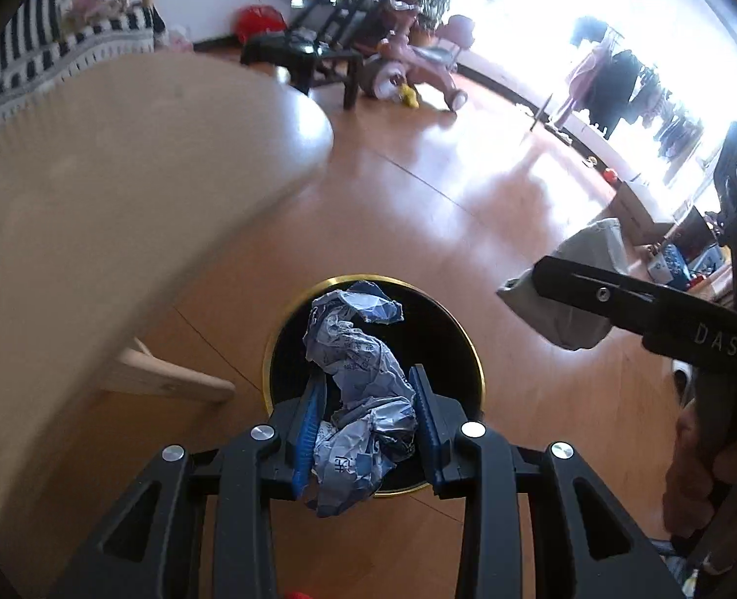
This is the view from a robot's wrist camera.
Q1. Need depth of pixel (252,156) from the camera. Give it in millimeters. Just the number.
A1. 140

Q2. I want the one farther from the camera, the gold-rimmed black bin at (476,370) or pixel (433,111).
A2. pixel (433,111)

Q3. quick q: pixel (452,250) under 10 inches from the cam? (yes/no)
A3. No

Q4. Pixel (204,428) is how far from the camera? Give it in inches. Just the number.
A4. 17.3

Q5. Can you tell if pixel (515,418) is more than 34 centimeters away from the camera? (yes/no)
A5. Yes

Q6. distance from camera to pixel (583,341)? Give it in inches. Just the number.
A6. 5.2

